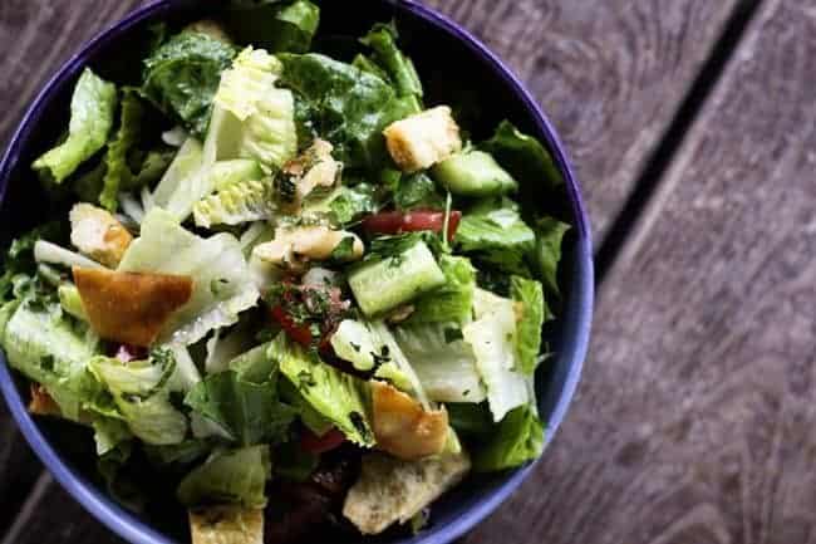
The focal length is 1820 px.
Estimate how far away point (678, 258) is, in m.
0.67
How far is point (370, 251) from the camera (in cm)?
56.5
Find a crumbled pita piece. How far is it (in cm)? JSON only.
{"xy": [399, 489], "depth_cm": 58.2}
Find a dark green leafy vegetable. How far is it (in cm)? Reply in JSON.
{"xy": [344, 106], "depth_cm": 57.8}
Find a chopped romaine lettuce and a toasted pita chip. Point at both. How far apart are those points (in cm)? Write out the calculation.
Chopped romaine lettuce: at (198, 265), depth ≈ 55.2 cm
Toasted pita chip: at (131, 303), depth ≈ 55.0 cm
Gap across the image ≈ 2.3 cm
Depth gap = 55.2 - 55.0 = 0.2 cm
Straight-line distance = sqrt(gap across the image^2 + depth gap^2) = sqrt(2.3^2 + 0.2^2) = 2.3 cm
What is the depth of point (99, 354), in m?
0.56
